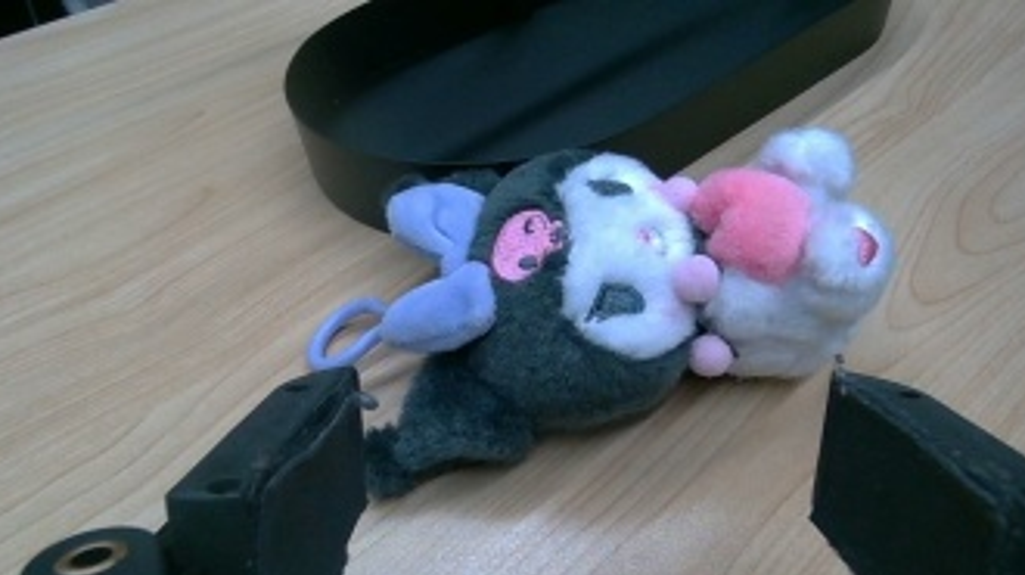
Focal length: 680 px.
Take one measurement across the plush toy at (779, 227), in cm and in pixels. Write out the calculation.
True span ≈ 5.5 cm
Opposite edges: (765, 147), (805, 374)
Span in the image = sqrt((805 - 765)^2 + (374 - 147)^2) = 230 px
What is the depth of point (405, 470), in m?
0.161
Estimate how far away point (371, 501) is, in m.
0.166
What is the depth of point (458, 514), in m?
0.162
